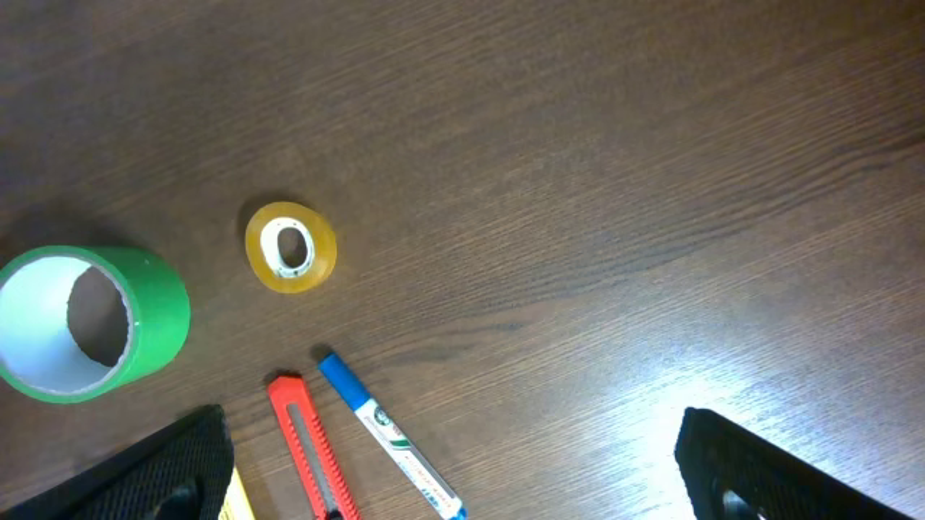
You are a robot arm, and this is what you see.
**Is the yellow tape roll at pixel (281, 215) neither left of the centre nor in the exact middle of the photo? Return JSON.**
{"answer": "no"}

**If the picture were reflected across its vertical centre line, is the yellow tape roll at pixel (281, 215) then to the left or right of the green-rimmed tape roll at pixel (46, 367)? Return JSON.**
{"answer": "left"}

